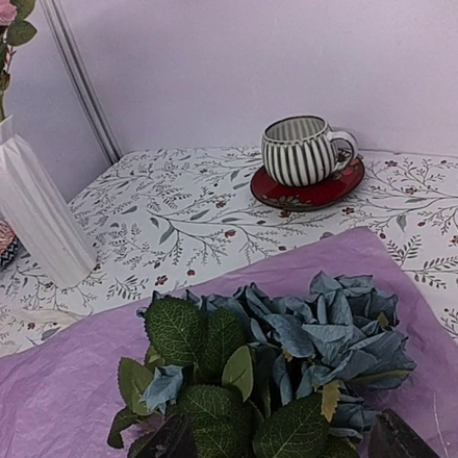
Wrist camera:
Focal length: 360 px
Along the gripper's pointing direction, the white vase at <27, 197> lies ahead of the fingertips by 28.0 centimetres.
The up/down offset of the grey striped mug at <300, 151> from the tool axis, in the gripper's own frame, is 1.4 centimetres up.
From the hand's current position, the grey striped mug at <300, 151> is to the right.
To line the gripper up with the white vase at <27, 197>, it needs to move 29.8 centimetres left.
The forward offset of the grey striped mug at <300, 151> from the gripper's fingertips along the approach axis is 37.0 centimetres.
